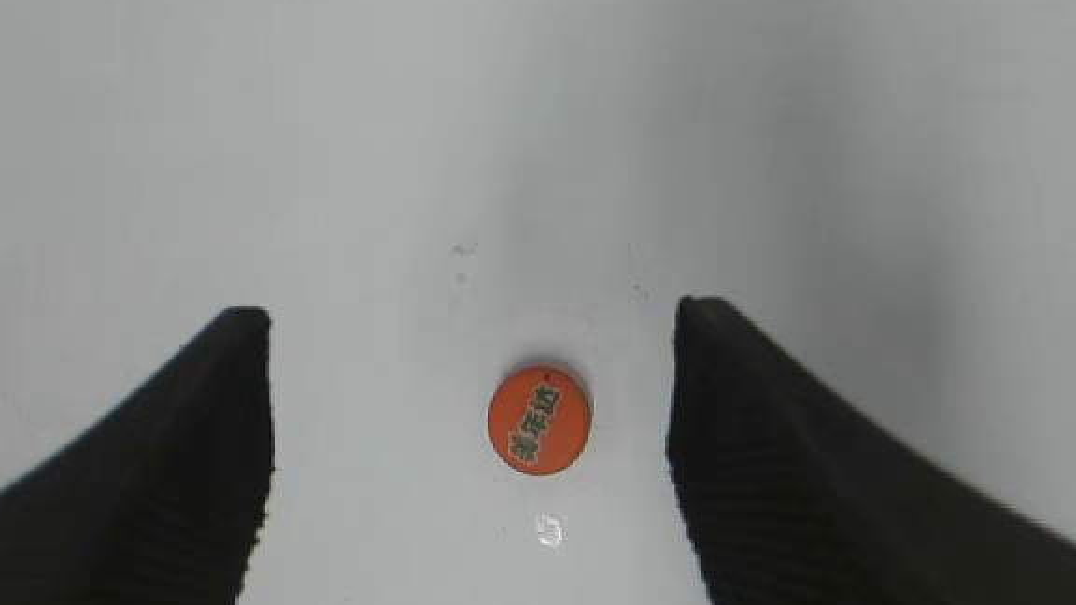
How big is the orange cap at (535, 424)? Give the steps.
Real span ≈ 3.0 cm
Edges: (502, 457), (576, 384)
Apparent span = √((576 − 502)² + (457 − 384)²) = 104 px
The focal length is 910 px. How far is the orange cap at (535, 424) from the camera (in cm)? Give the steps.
Distance = focal length × real span ÷ apparent span = 910 × 3.0 ÷ 104 = 26.2 cm
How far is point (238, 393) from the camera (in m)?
0.104
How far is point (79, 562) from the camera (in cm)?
6.7
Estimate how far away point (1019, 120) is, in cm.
25.4
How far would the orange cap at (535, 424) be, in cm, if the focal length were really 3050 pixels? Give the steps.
Distance = focal length × real span ÷ apparent span = 3050 × 3.0 ÷ 104 = 88.0 cm
